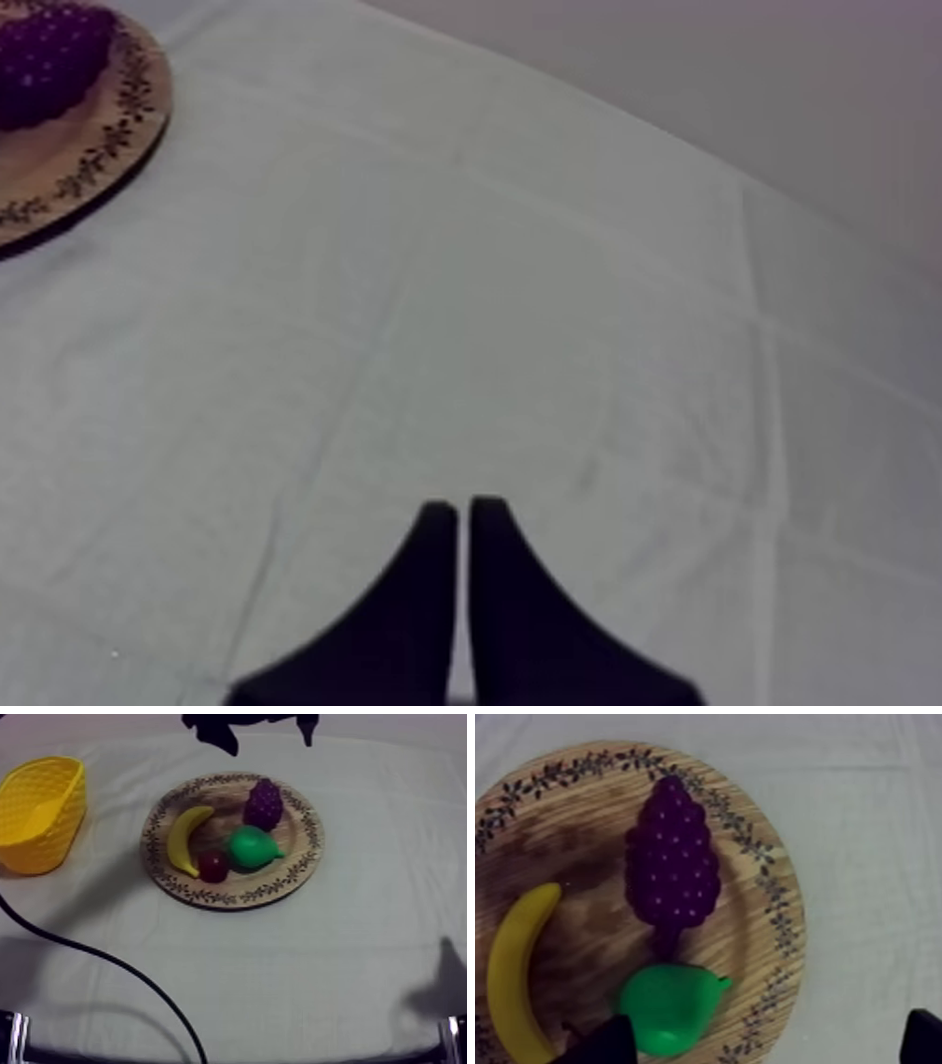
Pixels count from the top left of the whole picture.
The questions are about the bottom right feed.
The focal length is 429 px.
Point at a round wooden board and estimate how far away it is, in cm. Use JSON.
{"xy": [479, 857], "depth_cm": 29.2}
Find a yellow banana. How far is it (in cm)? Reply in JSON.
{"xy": [514, 973], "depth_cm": 27.9}
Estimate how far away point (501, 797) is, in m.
0.297
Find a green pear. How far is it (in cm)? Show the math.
Location: (669, 1007)
Opposite edges: (624, 984), (707, 1027)
Apparent span = √((707 − 624)² + (1027 − 984)²) = 93 px
Actual span ≈ 7.2 cm
Distance from the camera = focal length × actual span ÷ apparent span = 429 × 7.2 ÷ 93 = 33.2 cm
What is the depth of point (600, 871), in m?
0.332
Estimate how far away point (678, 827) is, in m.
0.308
